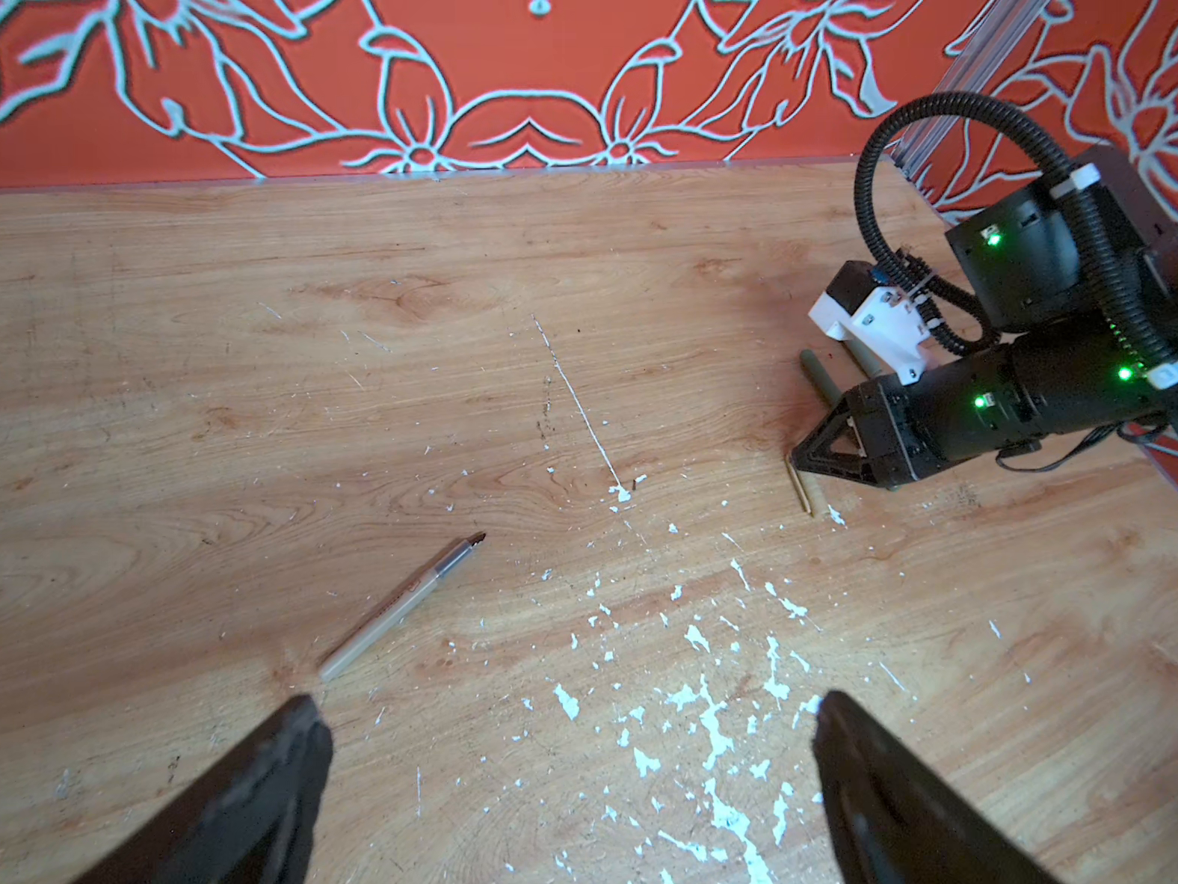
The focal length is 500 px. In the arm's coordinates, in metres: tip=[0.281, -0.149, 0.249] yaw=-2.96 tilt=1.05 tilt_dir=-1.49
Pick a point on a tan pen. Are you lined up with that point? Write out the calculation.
Tan pen: at (440, 568)
Spot straight below the gripper: (491, 758)
Offset right in the image ≈ -0.041 m
Offset up in the image ≈ 0.098 m
Image right, in the arm's axes = (cos(yaw), sin(yaw)) = (cos(-2.96), sin(-2.96)) = (-0.984, -0.181)
Image up, in the arm's axes = (-sin(yaw), cos(yaw)) = (0.181, -0.984)
Move = offset right × image right + offset up × image up = -0.041 × (-0.984, -0.181) + 0.098 × (0.181, -0.984) = (0.058, -0.089) m
Goal = tip + move = (0.281, -0.149) + (0.058, -0.089) = (0.339, -0.238) m
Length of the move = √(0.058² + (-0.089)²) = 0.106 m
Lined up (within 0.02 m)? 0.106 ≥ 0.02, so no
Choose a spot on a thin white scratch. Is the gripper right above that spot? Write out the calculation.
Thin white scratch: at (534, 315)
Spot straight below the gripper: (491, 758)
Offset right in the image ≈ 0.014 m
Offset up in the image ≈ 0.321 m
Image right, in the arm's axes = (cos(yaw), sin(yaw)) = (cos(-2.96), sin(-2.96)) = (-0.984, -0.181)
Image up, in the arm's axes = (-sin(yaw), cos(yaw)) = (0.181, -0.984)
Move = offset right × image right + offset up × image up = 0.014 × (-0.984, -0.181) + 0.321 × (0.181, -0.984) = (0.044, -0.318) m
Goal = tip + move = (0.281, -0.149) + (0.044, -0.318) = (0.325, -0.467) m
Length of the move = √(0.044² + (-0.318)²) = 0.321 m
Lined up (within 0.02 m)? 0.321 ≥ 0.02, so no
